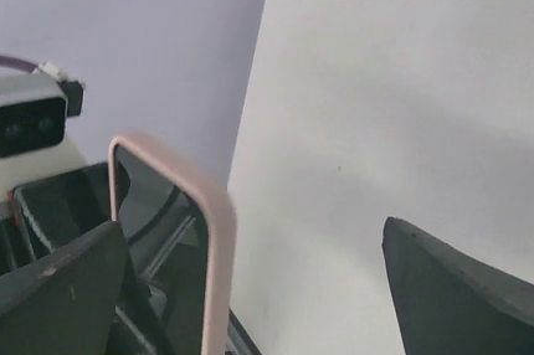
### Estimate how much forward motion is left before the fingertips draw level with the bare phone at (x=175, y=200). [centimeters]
2.4 centimeters

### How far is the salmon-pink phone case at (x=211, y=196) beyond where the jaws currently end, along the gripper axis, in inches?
0.7 inches

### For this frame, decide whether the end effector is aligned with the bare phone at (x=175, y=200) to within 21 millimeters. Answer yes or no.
no

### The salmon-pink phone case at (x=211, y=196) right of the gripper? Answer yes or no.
no

